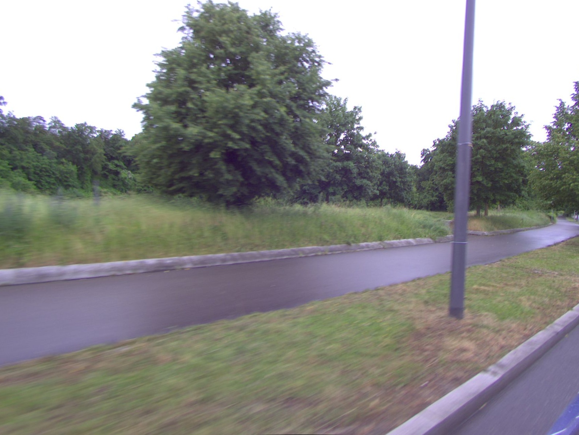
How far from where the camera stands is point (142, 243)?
7.87m

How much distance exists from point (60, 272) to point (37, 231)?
1.19 metres

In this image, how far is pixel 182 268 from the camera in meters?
7.59

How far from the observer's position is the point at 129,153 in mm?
11289

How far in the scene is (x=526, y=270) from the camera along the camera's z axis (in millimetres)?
8572

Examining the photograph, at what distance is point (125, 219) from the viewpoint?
816cm

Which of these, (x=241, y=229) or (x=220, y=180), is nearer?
(x=241, y=229)

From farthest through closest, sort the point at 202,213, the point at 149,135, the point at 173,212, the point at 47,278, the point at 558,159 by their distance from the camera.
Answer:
the point at 558,159 → the point at 149,135 → the point at 202,213 → the point at 173,212 → the point at 47,278

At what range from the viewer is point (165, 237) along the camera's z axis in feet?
27.2

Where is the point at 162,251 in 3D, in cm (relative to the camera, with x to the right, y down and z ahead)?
(-274, 70, 790)

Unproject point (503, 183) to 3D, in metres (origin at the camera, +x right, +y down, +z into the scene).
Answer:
(15.32, -2.34, 25.10)

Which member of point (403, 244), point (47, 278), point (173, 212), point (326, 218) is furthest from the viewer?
point (403, 244)

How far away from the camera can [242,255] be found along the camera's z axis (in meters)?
8.83

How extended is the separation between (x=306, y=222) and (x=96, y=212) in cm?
599

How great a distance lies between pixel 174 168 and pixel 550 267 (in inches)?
417

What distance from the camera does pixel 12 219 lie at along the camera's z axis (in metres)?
6.89

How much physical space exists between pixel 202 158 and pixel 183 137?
78.5 inches

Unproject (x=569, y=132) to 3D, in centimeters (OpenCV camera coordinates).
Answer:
(1335, -390, 1659)

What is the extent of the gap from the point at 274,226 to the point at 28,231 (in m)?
5.74

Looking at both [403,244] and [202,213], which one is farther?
[403,244]

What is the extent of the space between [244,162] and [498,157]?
20.8m

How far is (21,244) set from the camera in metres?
6.49

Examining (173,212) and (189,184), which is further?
(189,184)
